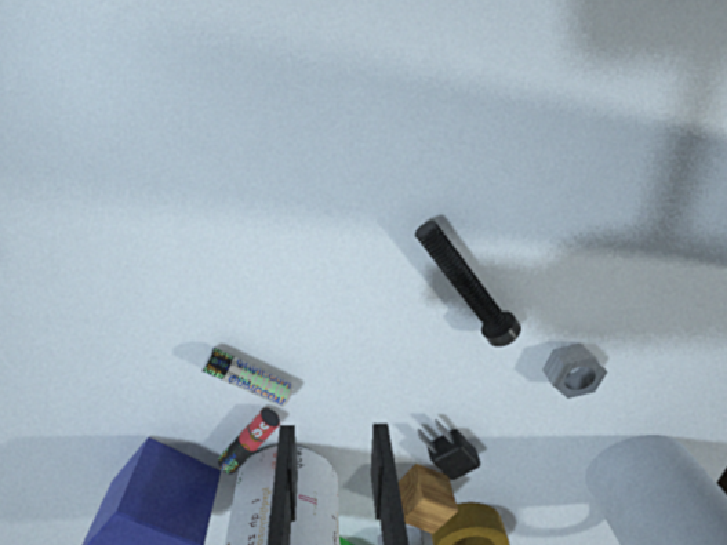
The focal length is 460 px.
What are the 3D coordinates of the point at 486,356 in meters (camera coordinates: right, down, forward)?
(0.069, 0.048, 0.264)

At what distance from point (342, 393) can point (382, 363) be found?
0.105ft

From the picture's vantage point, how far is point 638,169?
22.0 centimetres

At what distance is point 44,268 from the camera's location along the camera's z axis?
218mm

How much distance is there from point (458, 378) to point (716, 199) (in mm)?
151

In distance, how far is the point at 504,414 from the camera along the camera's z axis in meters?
0.286

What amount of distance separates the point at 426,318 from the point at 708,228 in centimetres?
14.0

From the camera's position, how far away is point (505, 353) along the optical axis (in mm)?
264

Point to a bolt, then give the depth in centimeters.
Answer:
(469,286), 22.5 centimeters

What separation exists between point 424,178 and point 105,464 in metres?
0.268

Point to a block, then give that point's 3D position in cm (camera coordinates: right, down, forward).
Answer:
[152, 515], at (-11.6, 13.4, 24.0)

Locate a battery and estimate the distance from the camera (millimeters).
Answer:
(247, 377), 243 millimeters

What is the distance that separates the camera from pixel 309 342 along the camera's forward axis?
251 mm

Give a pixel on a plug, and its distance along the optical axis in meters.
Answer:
(451,453), 0.277 meters

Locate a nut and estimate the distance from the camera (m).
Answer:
[577, 378], 0.269 m

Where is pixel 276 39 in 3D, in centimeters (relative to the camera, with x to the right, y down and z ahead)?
(-3.5, -9.1, 18.3)

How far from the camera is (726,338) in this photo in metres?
0.270

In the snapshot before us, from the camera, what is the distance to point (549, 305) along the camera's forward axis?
25.1cm

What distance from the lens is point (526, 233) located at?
0.756 ft

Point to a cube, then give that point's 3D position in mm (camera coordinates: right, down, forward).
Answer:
(426, 498), at (38, 139, 279)
